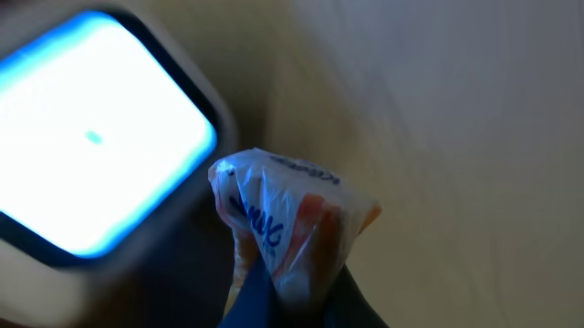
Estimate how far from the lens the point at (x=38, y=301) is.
From where the picture was taken, the point at (x=38, y=301) is about 0.147 metres away.
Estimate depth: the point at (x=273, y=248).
In camera coordinates, the point at (x=273, y=248) has a depth of 0.071 metres.
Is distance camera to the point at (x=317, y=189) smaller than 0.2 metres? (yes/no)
yes
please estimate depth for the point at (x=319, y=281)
The camera is separated from the point at (x=319, y=281) by 0.065 metres.
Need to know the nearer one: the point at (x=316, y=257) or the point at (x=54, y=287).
Between the point at (x=54, y=287) and the point at (x=316, y=257), the nearer to the camera turns out to be the point at (x=316, y=257).
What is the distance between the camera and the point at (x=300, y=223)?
The point at (x=300, y=223) is at a depth of 0.067 metres.
